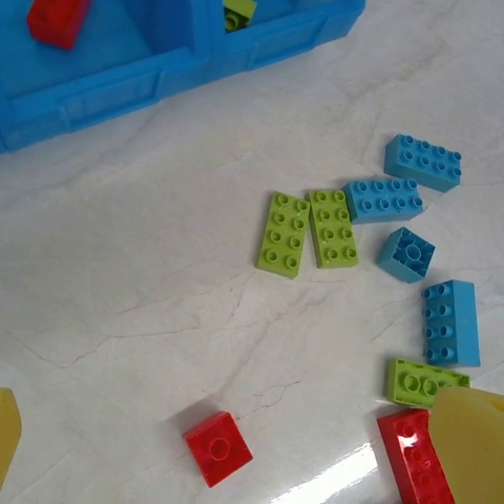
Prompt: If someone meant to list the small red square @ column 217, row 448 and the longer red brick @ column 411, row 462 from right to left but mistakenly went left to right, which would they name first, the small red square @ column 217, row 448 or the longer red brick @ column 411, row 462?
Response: the small red square

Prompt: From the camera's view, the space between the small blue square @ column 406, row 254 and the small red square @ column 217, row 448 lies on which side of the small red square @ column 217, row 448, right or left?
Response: right

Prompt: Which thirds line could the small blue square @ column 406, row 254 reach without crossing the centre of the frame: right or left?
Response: right

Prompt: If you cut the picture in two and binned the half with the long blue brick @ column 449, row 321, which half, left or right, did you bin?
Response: right

